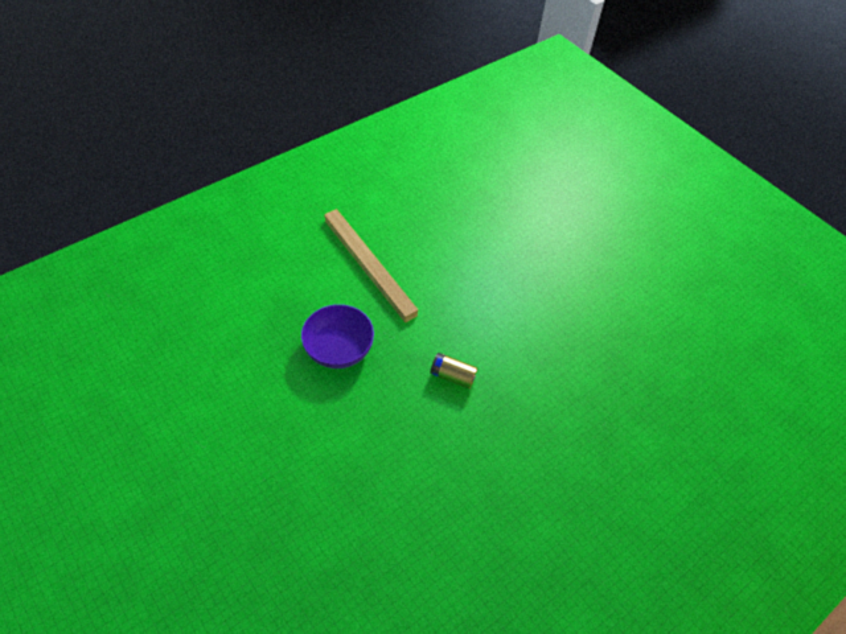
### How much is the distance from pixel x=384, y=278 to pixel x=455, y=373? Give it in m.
0.206 meters

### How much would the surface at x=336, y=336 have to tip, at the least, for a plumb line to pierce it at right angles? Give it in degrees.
0 deg

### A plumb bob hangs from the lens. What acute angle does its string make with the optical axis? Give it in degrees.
35 deg

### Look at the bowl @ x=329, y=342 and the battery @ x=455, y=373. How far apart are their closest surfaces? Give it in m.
0.091 meters

